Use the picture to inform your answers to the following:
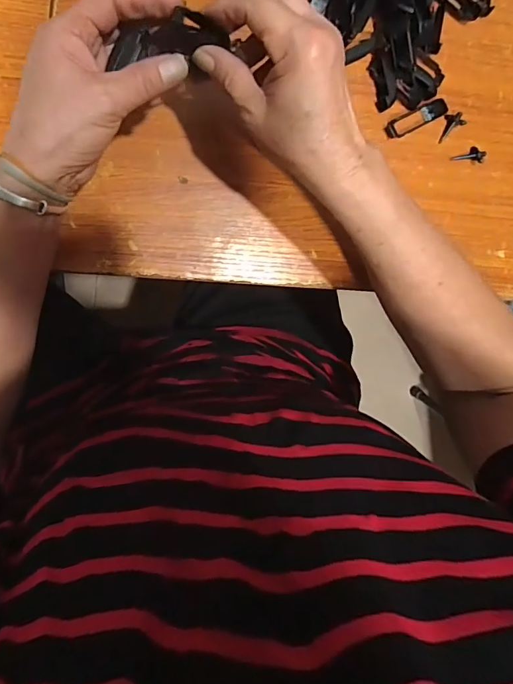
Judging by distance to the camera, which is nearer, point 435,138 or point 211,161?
point 211,161

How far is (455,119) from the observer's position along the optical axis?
1.224 ft

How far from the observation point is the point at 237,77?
0.234 m

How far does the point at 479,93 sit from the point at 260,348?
1.056 feet

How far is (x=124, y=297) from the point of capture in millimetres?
899

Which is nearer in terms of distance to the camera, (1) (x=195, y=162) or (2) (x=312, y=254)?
(1) (x=195, y=162)

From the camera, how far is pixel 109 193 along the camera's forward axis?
32.1cm

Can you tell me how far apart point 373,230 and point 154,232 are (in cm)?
17.4

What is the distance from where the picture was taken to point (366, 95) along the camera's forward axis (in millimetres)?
358

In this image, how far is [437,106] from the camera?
14.30 inches

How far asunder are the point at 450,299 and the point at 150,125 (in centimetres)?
26.6

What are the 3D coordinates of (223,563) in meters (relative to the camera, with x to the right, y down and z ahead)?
(-0.020, 0.099, 0.232)

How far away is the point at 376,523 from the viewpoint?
0.804 feet

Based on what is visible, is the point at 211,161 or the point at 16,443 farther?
the point at 16,443

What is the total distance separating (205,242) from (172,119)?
111 millimetres

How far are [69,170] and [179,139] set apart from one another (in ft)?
0.450

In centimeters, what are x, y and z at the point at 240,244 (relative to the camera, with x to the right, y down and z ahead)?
(-1.6, -9.2, 35.8)

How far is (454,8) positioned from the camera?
0.352 metres

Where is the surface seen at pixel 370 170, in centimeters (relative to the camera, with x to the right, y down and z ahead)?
(7.1, -11.4, 26.1)

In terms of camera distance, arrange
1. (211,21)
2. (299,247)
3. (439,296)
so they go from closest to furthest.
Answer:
(211,21) → (439,296) → (299,247)

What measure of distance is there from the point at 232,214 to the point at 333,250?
9.5cm

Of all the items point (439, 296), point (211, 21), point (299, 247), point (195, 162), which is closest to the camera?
point (211, 21)

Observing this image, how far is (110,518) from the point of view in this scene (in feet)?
0.778
